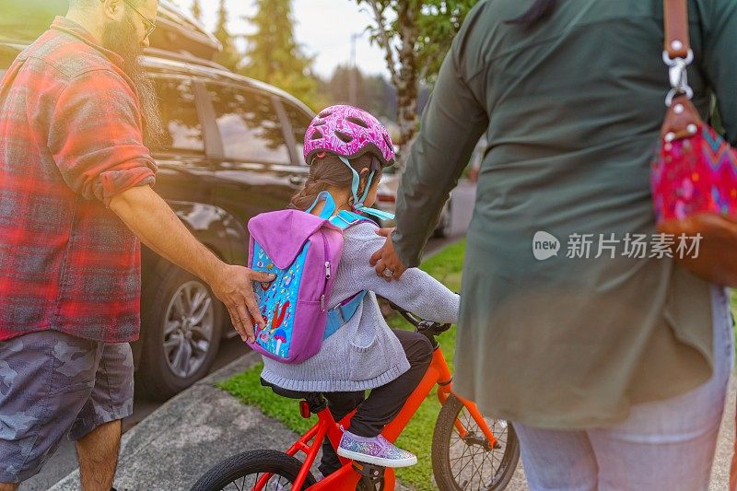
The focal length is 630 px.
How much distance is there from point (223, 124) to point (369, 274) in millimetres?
3005

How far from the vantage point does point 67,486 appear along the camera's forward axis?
2904 mm

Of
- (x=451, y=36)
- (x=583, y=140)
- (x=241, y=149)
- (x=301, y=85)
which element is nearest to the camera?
(x=583, y=140)

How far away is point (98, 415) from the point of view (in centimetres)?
227

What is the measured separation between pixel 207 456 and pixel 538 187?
2.59 meters

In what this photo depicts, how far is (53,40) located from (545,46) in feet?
4.82

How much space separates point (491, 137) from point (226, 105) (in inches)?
146

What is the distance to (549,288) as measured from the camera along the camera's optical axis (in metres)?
1.26

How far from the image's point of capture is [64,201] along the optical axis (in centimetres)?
191

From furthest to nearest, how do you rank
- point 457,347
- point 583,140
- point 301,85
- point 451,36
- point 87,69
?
point 301,85 > point 451,36 > point 87,69 > point 457,347 > point 583,140

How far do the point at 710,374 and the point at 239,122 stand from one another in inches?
165

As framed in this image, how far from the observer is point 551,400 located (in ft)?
4.16

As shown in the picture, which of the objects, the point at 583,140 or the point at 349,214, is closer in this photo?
the point at 583,140

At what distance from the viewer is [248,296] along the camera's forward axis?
6.72 ft

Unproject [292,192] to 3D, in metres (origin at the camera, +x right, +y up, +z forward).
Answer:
(-0.62, 0.44, 5.16)

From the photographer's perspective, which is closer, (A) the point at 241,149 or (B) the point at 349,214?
(B) the point at 349,214

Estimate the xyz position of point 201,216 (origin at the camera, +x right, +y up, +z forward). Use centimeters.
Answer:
(-109, 19, 411)

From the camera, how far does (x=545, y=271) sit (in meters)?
1.26

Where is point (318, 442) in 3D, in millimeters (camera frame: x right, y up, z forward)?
(-177, -694, 2229)

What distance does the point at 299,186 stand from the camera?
5207 millimetres

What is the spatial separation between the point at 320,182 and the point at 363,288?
0.41m

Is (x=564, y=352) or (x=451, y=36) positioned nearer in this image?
(x=564, y=352)

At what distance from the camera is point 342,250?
200 centimetres
